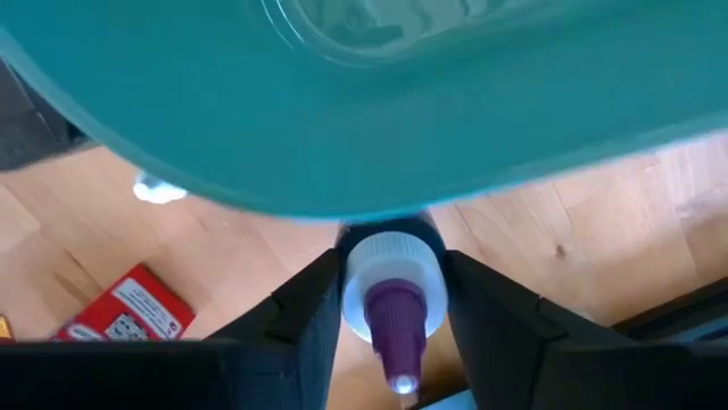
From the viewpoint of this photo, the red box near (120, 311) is 0.16 m away.
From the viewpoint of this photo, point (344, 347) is 0.21 m away.
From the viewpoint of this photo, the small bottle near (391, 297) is 0.09 m away.
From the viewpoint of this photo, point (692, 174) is 0.17 m away.
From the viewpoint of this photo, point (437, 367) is 0.21 m away.
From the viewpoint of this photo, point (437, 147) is 0.07 m away.
